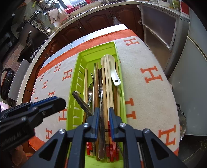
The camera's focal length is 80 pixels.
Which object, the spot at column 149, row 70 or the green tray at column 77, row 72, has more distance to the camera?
It would be the green tray at column 77, row 72.
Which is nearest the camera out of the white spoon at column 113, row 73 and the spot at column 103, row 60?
The white spoon at column 113, row 73 is closer to the camera.
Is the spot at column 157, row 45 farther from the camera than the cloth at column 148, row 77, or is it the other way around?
I think the spot at column 157, row 45.
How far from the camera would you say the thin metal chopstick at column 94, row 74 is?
It's roughly 19.2 cm from the lens.
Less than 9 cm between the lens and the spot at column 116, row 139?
Yes.
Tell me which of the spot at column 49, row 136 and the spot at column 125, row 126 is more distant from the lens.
the spot at column 49, row 136
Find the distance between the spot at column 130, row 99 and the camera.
Roughly 16.3 cm from the viewpoint.
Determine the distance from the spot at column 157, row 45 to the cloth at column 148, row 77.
roughly 74.2 cm
